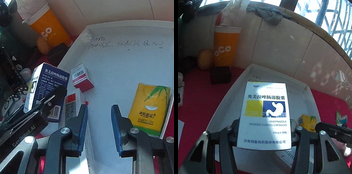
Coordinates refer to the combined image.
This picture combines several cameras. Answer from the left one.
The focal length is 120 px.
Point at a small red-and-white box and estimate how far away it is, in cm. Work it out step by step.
Location: (81, 78)
Opposite edges: (74, 67), (86, 91)
Size in pixels = sqrt((86 - 74)^2 + (91 - 67)^2) = 27 px
Real size ≈ 5.7 cm
Depth = focal length * real size / size in pixels = 120 * 5.7 / 27 = 25.3 cm
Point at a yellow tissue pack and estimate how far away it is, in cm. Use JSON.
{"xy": [150, 108], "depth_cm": 15.0}
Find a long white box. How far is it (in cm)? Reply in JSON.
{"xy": [80, 169], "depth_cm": 14.6}
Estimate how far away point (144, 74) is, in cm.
21.6
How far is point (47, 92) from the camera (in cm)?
16.0
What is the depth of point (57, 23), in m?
0.314
